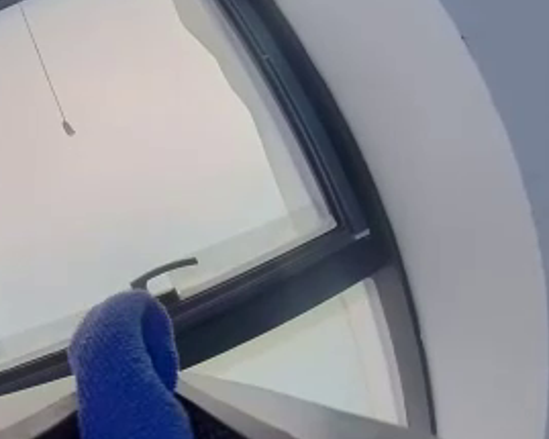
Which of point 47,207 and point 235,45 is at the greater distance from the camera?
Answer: point 235,45
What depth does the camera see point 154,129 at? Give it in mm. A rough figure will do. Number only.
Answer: 534
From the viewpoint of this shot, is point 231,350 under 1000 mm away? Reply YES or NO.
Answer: YES.
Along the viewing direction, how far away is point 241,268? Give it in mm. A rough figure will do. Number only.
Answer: 563
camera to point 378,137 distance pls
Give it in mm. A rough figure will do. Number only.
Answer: 536
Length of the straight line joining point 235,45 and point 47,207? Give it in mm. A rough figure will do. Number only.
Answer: 493
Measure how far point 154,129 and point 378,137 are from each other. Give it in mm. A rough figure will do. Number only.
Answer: 391
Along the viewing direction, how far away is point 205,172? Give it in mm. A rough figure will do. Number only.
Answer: 566
